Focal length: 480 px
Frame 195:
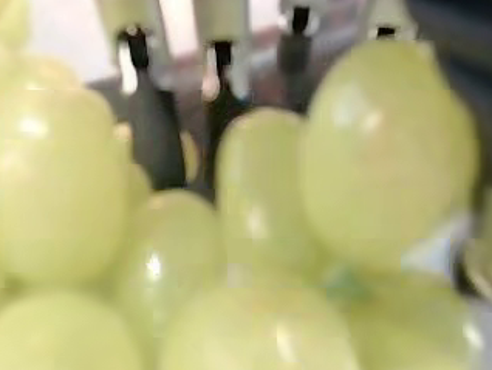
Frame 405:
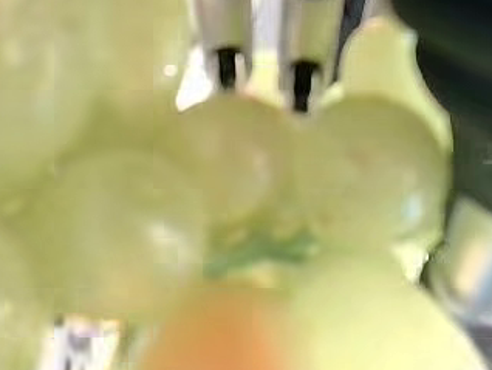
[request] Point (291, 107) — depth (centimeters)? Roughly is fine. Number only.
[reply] 14
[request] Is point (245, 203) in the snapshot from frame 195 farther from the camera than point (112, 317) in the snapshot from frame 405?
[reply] yep
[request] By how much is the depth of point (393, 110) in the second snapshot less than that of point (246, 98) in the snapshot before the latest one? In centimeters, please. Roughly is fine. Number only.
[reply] 6
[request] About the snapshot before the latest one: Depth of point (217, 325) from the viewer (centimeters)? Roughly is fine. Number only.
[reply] 7
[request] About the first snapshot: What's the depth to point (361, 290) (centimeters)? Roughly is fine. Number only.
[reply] 9
